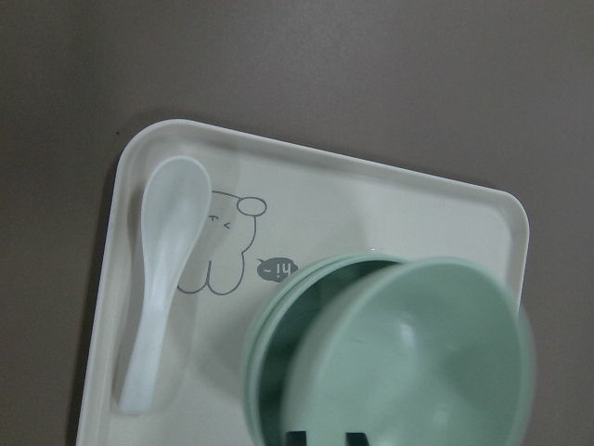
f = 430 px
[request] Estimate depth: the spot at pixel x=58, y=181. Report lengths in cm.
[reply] 22.9
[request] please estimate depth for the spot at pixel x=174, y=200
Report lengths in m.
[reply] 0.236
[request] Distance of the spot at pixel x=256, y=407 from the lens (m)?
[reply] 0.218
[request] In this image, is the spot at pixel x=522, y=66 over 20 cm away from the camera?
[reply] yes
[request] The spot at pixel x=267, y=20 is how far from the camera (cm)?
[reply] 26.9
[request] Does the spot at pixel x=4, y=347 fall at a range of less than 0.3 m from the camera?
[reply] yes
